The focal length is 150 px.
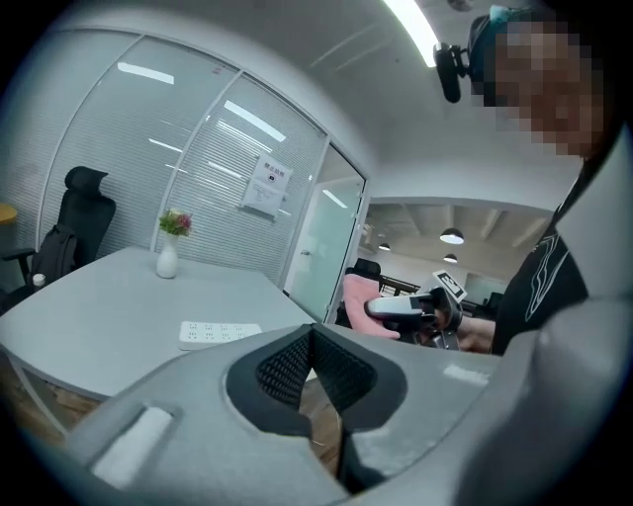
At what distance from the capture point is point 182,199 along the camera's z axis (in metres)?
0.81

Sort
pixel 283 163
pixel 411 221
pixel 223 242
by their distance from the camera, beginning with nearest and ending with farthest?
pixel 223 242 → pixel 283 163 → pixel 411 221

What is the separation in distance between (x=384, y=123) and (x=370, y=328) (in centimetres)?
320.7

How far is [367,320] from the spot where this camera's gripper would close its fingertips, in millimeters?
89

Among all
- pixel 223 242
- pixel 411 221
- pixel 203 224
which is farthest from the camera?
pixel 411 221

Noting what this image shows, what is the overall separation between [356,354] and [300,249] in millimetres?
2601

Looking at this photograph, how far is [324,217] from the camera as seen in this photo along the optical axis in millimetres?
2394

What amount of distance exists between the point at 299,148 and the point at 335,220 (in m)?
1.21

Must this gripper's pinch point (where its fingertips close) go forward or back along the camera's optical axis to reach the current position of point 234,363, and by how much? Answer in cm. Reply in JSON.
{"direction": "back", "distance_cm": 5.8}

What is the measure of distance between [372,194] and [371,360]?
8.370 ft

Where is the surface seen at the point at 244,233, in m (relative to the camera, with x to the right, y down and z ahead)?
(-0.575, -0.148, 1.150)

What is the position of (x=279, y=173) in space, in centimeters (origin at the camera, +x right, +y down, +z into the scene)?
(-32.2, -70.8, 123.5)

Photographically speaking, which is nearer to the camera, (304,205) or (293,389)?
(293,389)

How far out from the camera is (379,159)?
2.24 metres

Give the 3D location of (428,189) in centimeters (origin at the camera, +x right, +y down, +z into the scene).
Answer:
(154.5, -85.4, 165.8)

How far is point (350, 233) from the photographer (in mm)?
2140

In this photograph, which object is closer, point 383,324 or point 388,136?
point 383,324

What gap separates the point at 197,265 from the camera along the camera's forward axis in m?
0.85

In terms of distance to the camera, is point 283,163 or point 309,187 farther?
point 309,187

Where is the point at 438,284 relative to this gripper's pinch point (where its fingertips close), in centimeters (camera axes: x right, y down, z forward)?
(18.9, -0.2, 8.6)

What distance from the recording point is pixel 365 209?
85.83 inches

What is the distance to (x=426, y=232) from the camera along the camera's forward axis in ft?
12.25

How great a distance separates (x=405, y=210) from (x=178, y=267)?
4438 millimetres

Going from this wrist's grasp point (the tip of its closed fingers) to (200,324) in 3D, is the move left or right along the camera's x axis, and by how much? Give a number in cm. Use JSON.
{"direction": "left", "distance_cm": 32.3}

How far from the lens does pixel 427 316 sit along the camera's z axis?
0.17m

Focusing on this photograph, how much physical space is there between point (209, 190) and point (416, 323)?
1306 millimetres

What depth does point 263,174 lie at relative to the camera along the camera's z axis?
1.15 metres
